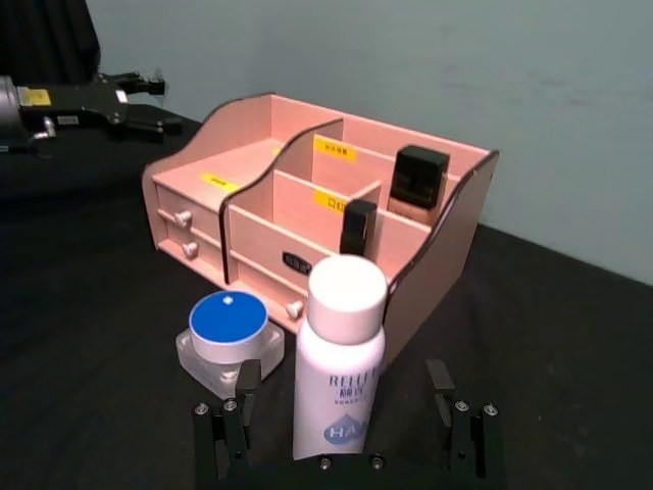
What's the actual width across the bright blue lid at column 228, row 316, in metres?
0.052
